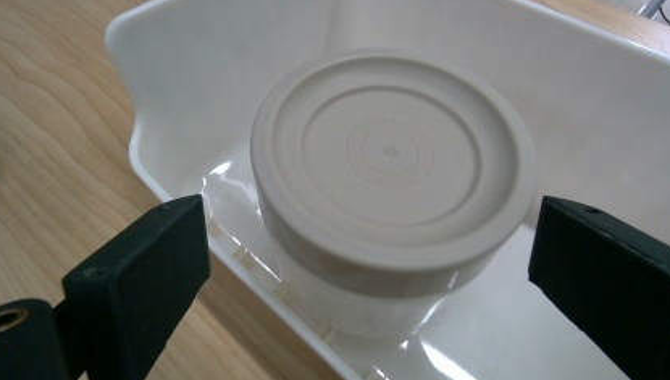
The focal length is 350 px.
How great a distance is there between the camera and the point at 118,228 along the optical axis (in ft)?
0.59

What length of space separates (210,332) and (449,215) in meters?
0.12

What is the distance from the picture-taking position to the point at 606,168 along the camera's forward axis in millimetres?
152

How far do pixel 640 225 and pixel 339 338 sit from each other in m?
0.14

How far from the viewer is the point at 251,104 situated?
0.20 meters

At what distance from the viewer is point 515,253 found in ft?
0.57

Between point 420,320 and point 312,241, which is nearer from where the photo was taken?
point 312,241

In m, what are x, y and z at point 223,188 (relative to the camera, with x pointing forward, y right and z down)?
(0.192, -0.061, -0.001)

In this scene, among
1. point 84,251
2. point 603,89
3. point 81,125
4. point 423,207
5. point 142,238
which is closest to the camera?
point 142,238

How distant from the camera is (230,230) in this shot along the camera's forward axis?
7.07 inches

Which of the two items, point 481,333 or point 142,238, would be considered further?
point 481,333

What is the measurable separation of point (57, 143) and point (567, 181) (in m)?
0.28

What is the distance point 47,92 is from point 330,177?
0.24 meters

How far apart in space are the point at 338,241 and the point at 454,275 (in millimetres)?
30

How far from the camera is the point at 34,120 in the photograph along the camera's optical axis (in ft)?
0.72

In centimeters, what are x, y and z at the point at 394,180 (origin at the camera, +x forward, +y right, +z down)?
(9.7, 1.6, -0.3)

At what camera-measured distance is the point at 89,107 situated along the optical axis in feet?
0.74

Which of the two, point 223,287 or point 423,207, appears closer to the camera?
point 423,207

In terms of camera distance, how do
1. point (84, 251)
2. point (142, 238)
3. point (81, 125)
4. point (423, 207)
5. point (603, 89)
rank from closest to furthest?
point (142, 238) < point (423, 207) < point (603, 89) < point (84, 251) < point (81, 125)

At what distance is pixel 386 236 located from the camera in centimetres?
8.5

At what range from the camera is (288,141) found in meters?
0.10

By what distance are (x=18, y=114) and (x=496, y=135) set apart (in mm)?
277

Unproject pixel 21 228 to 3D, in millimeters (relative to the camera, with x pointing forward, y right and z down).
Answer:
(179, -160, 20)
